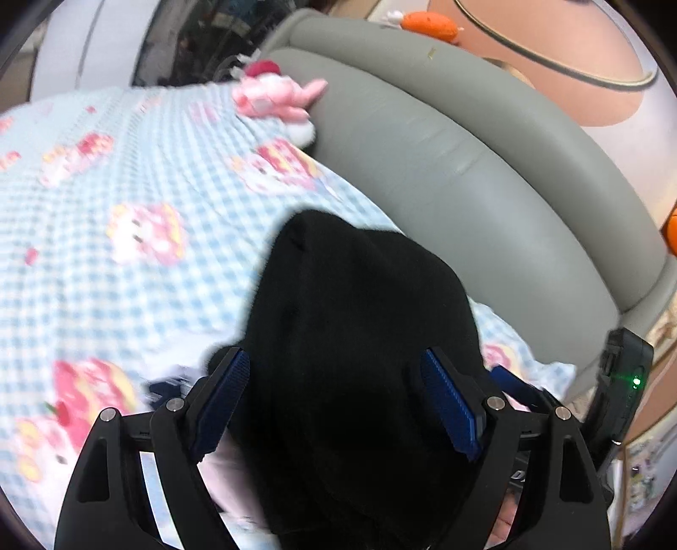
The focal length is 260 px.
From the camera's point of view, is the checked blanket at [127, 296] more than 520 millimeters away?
no
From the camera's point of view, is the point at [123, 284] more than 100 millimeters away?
yes
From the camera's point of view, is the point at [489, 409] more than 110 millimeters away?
no
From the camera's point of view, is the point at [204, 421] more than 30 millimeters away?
yes
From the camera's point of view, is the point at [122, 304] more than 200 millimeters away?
yes
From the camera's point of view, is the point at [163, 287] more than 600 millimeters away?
no
